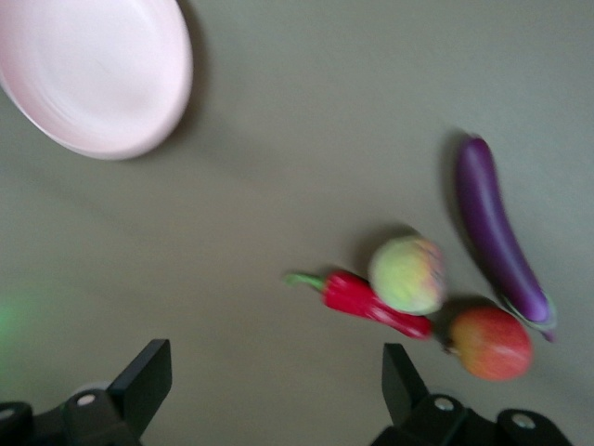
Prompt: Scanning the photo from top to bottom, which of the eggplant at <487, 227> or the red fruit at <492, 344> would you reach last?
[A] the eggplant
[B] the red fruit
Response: B

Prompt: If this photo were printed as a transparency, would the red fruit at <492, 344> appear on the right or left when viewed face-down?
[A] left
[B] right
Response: A

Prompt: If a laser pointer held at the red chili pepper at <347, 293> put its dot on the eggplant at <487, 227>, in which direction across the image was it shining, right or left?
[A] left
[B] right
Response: B

